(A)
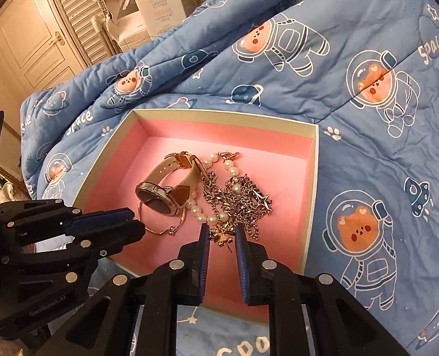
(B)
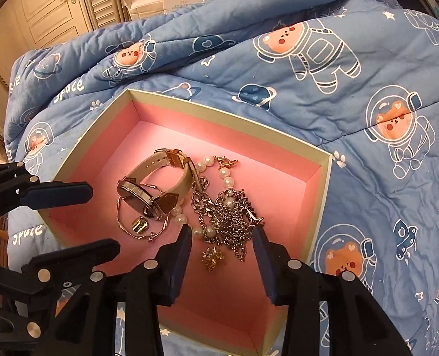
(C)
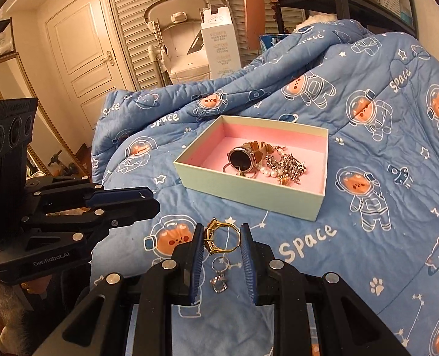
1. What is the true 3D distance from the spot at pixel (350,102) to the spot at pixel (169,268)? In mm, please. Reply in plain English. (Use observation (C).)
The distance separating the spot at pixel (350,102) and the spot at pixel (169,268) is roughly 380 mm.
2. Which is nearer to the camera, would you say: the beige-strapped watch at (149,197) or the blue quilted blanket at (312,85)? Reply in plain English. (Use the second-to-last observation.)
Of the two, the beige-strapped watch at (149,197) and the blue quilted blanket at (312,85), the one nearest the camera is the beige-strapped watch.
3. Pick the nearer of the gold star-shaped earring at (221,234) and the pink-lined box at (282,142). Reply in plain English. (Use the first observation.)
For the gold star-shaped earring at (221,234) versus the pink-lined box at (282,142), closer to the camera is the gold star-shaped earring.
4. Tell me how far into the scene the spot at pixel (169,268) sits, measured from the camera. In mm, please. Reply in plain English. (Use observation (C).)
The spot at pixel (169,268) appears at a camera distance of 76 mm.
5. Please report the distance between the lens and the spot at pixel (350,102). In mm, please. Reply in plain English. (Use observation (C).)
The z-distance from the camera to the spot at pixel (350,102) is 269 mm.
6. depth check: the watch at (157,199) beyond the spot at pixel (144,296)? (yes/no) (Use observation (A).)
yes
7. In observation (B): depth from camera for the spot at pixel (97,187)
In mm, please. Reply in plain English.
From the lens, the spot at pixel (97,187) is about 162 mm away.
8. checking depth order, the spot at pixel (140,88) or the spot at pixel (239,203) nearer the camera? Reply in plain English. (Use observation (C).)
From the camera's viewpoint, the closer of the spot at pixel (140,88) and the spot at pixel (239,203) is the spot at pixel (239,203).
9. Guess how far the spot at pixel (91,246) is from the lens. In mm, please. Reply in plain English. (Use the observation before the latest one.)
The range from the camera to the spot at pixel (91,246) is 75 mm.
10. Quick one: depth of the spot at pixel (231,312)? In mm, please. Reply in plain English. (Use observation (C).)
In camera coordinates, the spot at pixel (231,312) has a depth of 146 mm.
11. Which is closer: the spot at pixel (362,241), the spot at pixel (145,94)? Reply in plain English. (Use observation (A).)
Between the spot at pixel (362,241) and the spot at pixel (145,94), the one more in the foreground is the spot at pixel (362,241).
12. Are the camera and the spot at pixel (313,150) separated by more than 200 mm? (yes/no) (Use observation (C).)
yes
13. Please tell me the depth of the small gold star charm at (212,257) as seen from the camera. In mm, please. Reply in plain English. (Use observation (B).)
The z-distance from the camera to the small gold star charm at (212,257) is 136 mm.
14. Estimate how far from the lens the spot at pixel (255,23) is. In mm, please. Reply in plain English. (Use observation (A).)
By my estimate, the spot at pixel (255,23) is 204 mm from the camera.
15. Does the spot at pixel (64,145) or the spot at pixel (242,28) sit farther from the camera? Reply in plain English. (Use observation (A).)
Depth comparison of the spot at pixel (64,145) and the spot at pixel (242,28): the farther is the spot at pixel (64,145).
